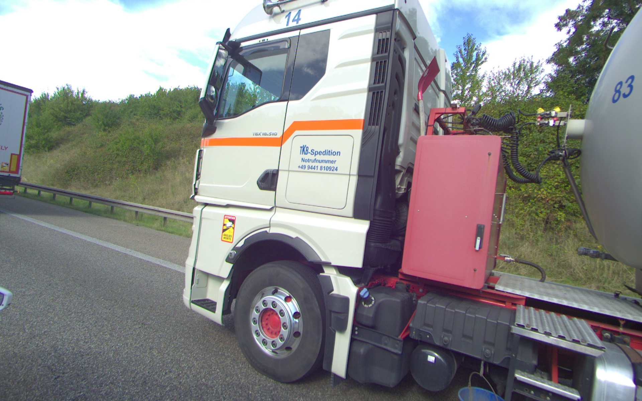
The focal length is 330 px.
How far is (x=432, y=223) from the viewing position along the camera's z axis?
251cm

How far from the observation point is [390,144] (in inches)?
95.2

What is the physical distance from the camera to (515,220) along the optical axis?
7.52 ft

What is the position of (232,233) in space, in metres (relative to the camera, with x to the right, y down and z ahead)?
(-0.86, 0.22, 3.16)

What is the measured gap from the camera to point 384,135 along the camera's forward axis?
8.00 feet

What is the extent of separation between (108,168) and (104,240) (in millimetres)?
19538

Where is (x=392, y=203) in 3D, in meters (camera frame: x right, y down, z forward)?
(0.56, -0.04, 2.62)

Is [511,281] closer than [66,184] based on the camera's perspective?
Yes

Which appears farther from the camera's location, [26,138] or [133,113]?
[133,113]

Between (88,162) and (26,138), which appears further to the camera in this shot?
(88,162)

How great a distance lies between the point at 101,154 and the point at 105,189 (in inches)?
209

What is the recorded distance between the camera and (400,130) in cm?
253

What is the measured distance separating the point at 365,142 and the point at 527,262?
7.72 feet

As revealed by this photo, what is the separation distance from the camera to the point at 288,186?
286 cm

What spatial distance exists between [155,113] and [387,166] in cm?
4750

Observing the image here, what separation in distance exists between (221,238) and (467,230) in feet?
7.21

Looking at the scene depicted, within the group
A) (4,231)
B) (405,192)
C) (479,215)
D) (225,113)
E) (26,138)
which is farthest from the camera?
(26,138)

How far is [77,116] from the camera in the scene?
48600 mm

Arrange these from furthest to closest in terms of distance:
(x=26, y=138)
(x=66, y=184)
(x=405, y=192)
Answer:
(x=66, y=184) > (x=26, y=138) > (x=405, y=192)

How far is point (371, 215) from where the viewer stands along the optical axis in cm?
252

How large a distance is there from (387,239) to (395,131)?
794 millimetres

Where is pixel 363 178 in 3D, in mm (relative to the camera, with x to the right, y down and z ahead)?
(313, -226, 2513)

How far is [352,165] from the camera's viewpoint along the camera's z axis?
2544 millimetres
